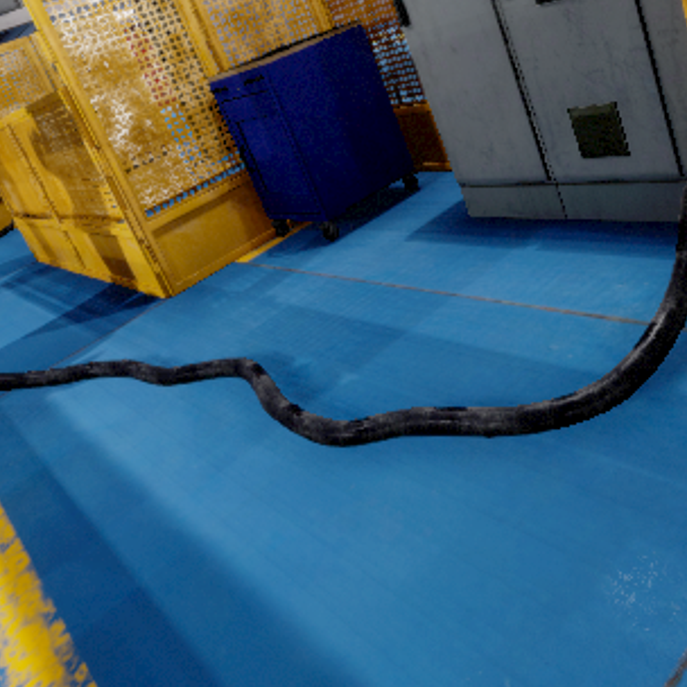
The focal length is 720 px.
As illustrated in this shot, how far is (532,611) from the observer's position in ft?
5.64

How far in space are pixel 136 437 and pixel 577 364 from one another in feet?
6.25

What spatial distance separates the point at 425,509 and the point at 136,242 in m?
3.30

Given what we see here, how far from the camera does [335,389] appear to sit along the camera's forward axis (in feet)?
9.68

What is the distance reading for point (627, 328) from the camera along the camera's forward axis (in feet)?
8.18

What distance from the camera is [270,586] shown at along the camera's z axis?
2145 mm

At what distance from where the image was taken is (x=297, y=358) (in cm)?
334

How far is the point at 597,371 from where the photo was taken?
2354 millimetres

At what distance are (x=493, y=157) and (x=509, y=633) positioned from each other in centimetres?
251

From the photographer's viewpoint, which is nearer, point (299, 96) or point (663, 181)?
point (663, 181)

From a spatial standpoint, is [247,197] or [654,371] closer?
[654,371]

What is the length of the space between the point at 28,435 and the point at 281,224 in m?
2.16

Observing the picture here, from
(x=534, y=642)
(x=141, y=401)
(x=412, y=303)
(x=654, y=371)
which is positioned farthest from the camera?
(x=141, y=401)

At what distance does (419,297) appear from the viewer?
11.1 feet

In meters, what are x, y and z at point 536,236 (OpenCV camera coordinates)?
(0.96, -0.54, 3.47)

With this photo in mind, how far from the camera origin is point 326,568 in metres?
2.11

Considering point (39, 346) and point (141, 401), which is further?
point (39, 346)

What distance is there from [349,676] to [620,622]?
24.2 inches

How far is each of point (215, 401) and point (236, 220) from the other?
215cm

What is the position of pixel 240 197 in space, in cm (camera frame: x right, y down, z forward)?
(-72, -106, 510)

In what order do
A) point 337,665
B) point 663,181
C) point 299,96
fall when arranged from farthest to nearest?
point 299,96
point 663,181
point 337,665

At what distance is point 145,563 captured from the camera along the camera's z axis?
8.11ft

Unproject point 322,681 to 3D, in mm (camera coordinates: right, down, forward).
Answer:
(-41, 743, 1807)
